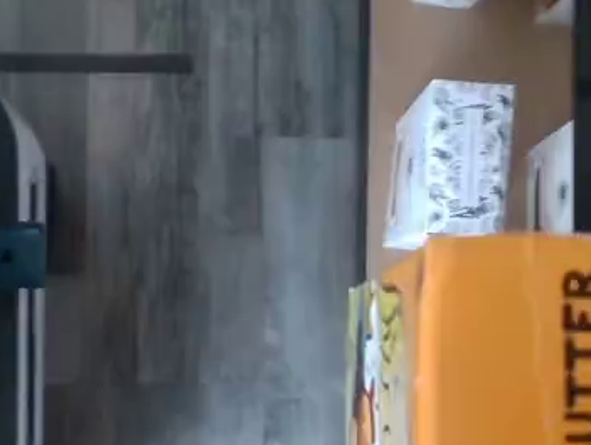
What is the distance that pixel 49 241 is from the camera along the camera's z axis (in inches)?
39.90

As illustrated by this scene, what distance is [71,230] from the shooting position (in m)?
1.016

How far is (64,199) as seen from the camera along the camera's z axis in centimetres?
101.9

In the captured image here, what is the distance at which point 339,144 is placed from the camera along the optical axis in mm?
1045

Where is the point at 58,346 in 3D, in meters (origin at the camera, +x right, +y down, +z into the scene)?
(-0.232, 0.121, 1.003)

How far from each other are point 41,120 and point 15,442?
435 millimetres

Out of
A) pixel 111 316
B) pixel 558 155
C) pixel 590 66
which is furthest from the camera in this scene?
pixel 111 316

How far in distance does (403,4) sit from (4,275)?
502 mm

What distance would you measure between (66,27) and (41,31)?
25mm

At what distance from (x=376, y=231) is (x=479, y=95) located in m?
0.215

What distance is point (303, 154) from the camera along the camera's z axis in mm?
1041

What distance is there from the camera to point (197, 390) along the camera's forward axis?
3.304 ft

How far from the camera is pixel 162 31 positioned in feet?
3.424

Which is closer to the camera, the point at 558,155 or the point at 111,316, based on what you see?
the point at 558,155

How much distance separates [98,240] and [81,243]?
17mm

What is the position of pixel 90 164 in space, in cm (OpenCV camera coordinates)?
(-20.4, -5.7, 102.5)

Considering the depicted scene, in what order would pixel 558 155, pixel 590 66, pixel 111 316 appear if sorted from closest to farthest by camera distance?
pixel 590 66 → pixel 558 155 → pixel 111 316

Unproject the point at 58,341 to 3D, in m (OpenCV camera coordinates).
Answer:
(-0.232, 0.117, 1.004)

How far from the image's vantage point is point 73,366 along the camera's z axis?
1002 mm

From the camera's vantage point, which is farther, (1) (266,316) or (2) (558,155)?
(1) (266,316)

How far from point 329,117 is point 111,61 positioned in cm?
22.4

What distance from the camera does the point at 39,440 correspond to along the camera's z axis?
29.31 inches
